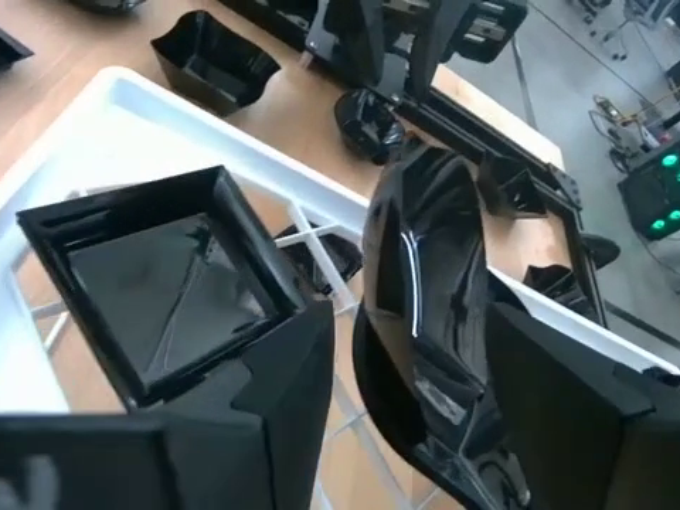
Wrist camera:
1. How far would the fingers have to move in a straight line to touch the square plate at (156, 289) in centimetres?
7.7 centimeters
2. Measure how far the round plate at (427, 306) is from the gripper's fingertips. (Unit: centimetres)
1.2 centimeters
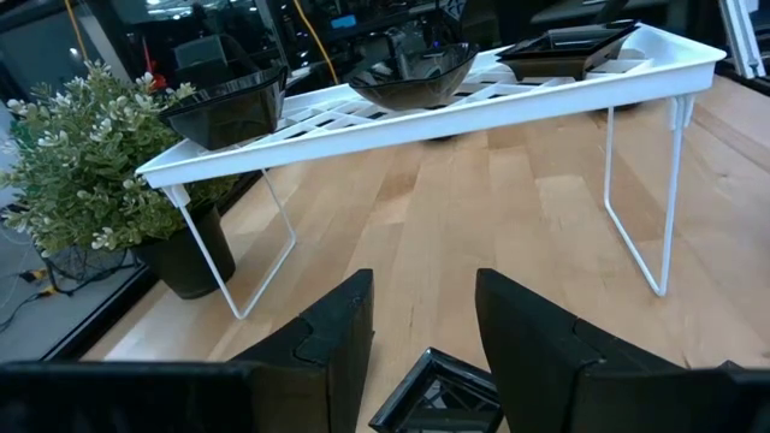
3. How far would the fingers have to move in a straight line to touch the small square black plate at (439, 391) in centimetres?
15.0 centimeters
